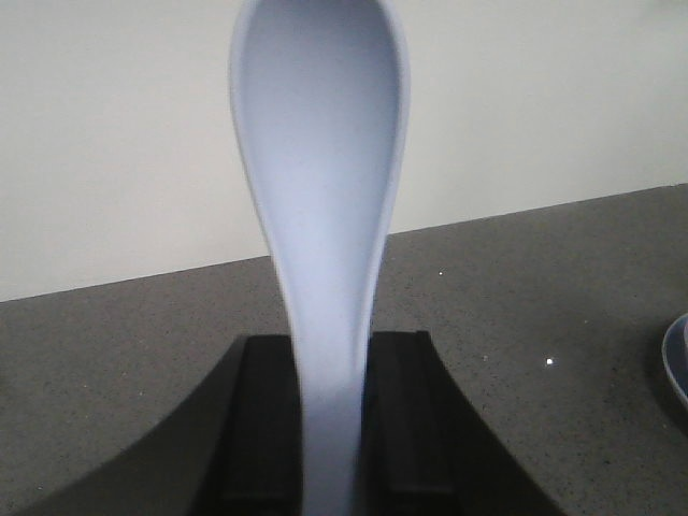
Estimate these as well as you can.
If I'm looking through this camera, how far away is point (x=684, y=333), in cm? Approximately 46.3 cm.
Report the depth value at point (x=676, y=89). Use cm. Close to 73.9 cm.
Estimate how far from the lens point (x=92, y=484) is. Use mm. It's about 64 mm away.
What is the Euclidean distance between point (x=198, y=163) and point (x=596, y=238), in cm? The distance is about 51.7 cm.
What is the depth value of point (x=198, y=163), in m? Point (x=198, y=163) sits about 0.643 m away.
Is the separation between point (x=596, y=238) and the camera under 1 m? Yes.
